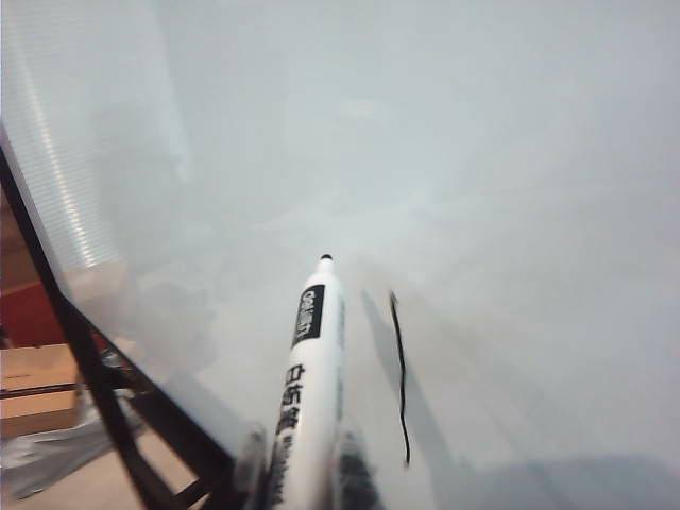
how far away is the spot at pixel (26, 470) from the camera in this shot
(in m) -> 1.327
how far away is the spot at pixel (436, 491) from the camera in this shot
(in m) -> 0.251
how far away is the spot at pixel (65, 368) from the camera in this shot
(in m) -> 1.493
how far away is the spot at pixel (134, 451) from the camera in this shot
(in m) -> 1.054
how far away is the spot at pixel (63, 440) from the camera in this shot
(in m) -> 1.378
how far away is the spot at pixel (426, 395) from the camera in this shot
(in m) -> 0.229
